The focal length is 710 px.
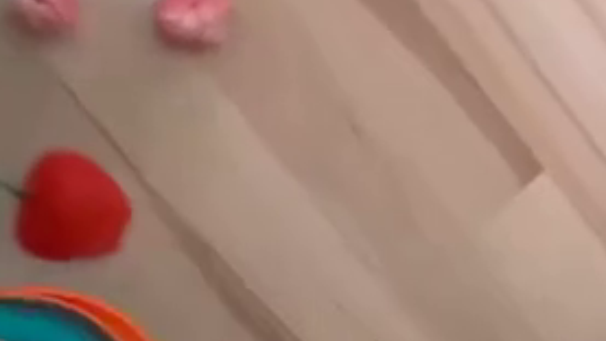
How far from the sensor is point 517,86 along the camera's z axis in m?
0.327

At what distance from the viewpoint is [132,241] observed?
284mm

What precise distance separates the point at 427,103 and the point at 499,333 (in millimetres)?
107

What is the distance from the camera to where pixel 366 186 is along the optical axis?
1.006 feet

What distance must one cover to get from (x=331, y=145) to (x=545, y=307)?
4.82 inches

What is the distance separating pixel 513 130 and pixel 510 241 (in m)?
0.051

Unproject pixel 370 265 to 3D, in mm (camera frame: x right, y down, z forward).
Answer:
(29, 41, 302)

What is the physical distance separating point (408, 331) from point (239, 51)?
13.9 centimetres

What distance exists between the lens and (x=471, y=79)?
12.72 inches

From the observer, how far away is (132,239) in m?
0.284

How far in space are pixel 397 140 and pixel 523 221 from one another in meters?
0.069

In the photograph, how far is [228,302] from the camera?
0.943 ft

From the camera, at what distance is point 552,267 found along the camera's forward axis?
0.319 m

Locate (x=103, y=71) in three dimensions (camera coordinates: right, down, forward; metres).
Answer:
(-0.080, -0.039, 0.291)

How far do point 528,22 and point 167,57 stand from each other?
16.4 cm

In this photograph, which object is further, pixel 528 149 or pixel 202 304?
pixel 528 149

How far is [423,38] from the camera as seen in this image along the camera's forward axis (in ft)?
1.053

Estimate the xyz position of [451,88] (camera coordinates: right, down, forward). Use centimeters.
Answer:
(6.6, -3.6, 32.1)

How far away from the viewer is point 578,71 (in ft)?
1.098

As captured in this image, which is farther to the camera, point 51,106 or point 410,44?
point 410,44
